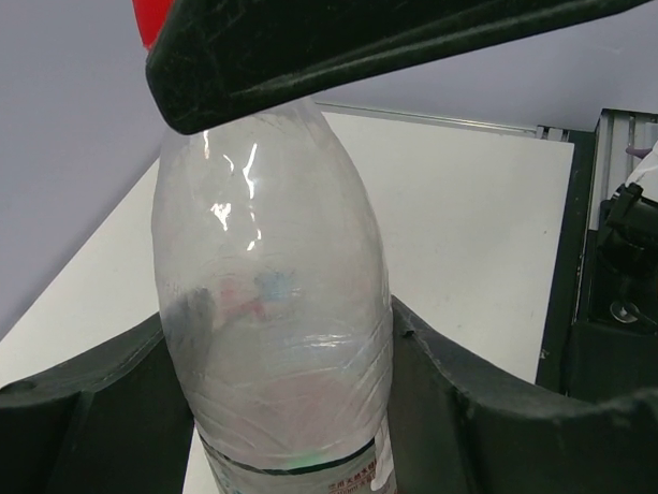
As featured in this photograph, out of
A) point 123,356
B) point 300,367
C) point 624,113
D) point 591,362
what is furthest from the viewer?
point 624,113

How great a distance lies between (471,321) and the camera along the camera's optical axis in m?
0.58

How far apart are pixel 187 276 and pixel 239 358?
0.076 feet

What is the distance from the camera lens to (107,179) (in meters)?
0.79

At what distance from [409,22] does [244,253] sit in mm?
60

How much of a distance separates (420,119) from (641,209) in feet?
1.48

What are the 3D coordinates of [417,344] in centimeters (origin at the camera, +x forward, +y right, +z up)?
(10.0, 1.9, -2.1)

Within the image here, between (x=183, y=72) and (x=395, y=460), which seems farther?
(x=395, y=460)

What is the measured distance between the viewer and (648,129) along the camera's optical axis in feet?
2.44

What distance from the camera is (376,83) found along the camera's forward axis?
0.89 meters

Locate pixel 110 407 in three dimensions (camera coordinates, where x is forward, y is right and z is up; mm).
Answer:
(74, -36, -26)

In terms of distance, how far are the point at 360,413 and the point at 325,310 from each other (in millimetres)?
28

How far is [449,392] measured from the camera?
0.247 ft

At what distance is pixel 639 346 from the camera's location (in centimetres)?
52.7

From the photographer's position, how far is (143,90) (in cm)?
81.1

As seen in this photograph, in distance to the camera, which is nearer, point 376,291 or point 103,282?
point 376,291

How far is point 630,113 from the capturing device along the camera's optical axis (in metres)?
0.76
